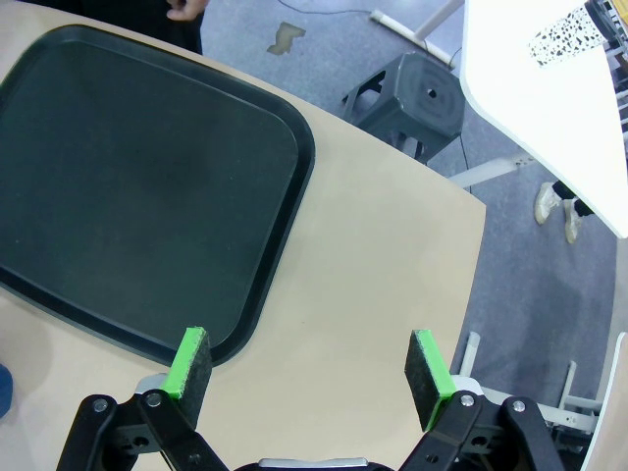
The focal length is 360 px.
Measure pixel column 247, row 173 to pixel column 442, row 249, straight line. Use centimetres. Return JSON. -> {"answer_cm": 23}
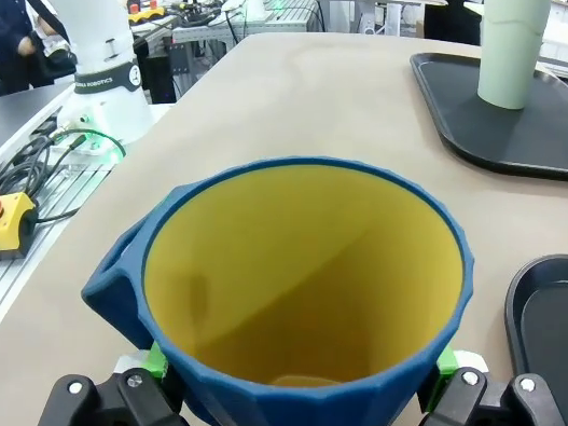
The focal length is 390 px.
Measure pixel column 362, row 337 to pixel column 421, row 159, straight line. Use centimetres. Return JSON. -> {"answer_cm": 24}
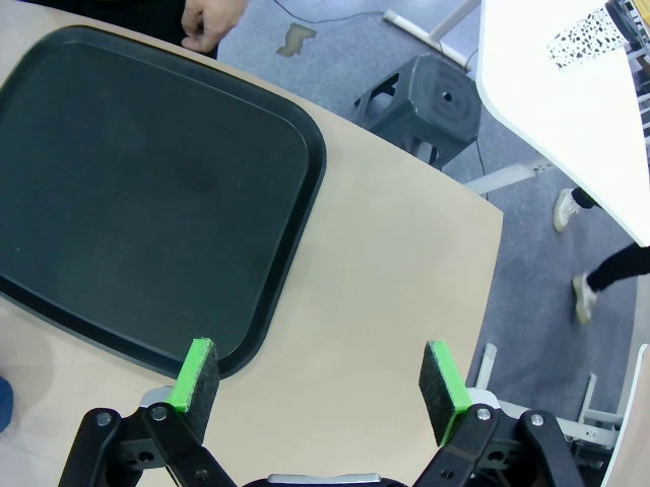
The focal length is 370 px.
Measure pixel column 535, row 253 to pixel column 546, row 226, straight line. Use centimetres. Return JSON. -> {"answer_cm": 18}
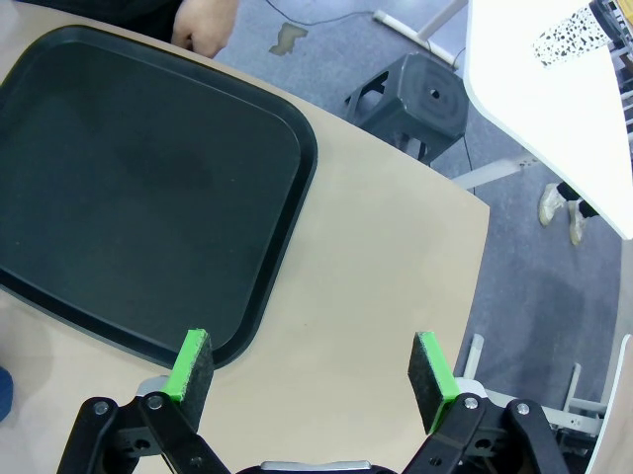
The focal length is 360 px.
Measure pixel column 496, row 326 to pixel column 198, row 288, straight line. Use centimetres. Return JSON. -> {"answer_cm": 149}
